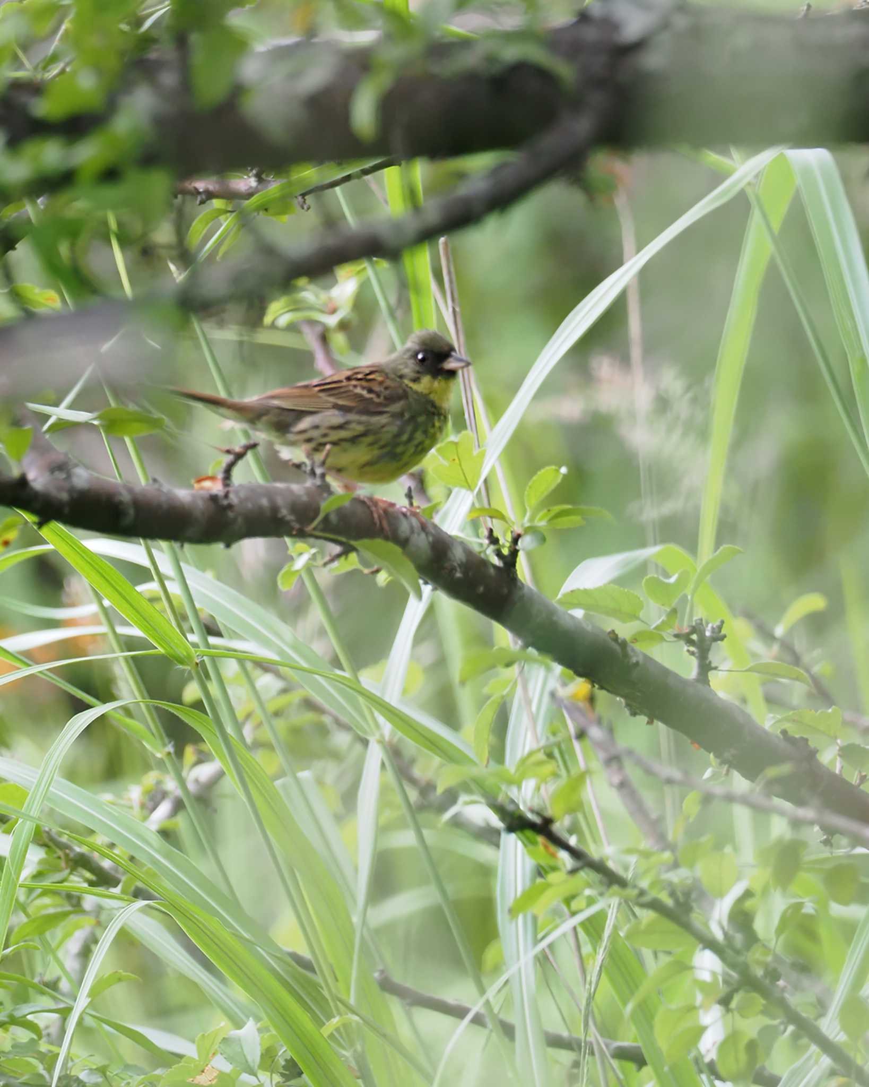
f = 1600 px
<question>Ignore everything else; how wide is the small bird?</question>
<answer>61 millimetres.</answer>
